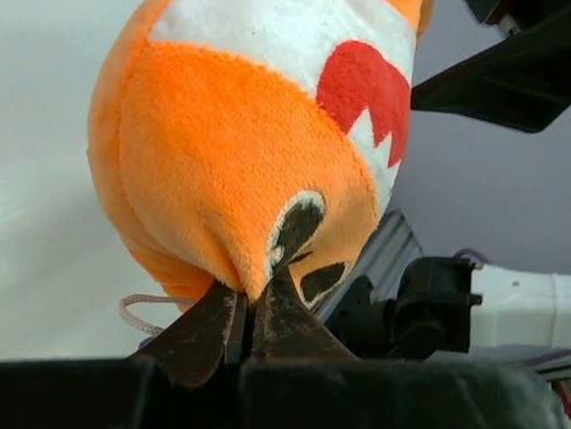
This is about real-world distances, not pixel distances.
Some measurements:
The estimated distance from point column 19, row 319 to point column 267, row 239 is 245 millimeters.
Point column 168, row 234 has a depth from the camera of 113 millimeters.
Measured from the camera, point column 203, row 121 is 107 millimeters away.
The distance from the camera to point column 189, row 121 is 107 millimeters.
